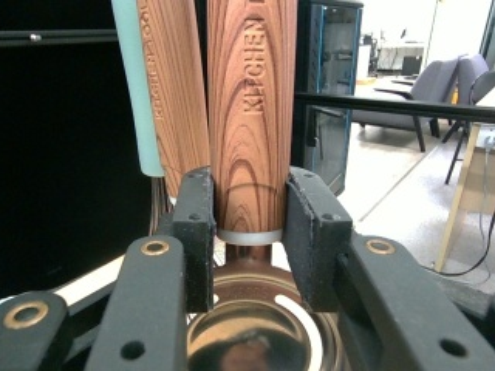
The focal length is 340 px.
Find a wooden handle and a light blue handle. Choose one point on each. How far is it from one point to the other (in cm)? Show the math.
Wooden handle: at (252, 25), depth ≈ 8.8 cm
Light blue handle: at (133, 74), depth ≈ 15.4 cm
Gap in the image plane ≈ 5.1 cm
Depth gap = 15.4 − 8.8 = 6.6 cm
Straight-line distance = √(gap in the image plane² + depth gap²) = √(5.1² + 6.6²) = 8.3 cm
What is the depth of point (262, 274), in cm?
9.6
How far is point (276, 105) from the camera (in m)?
0.094
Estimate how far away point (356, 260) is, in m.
0.071
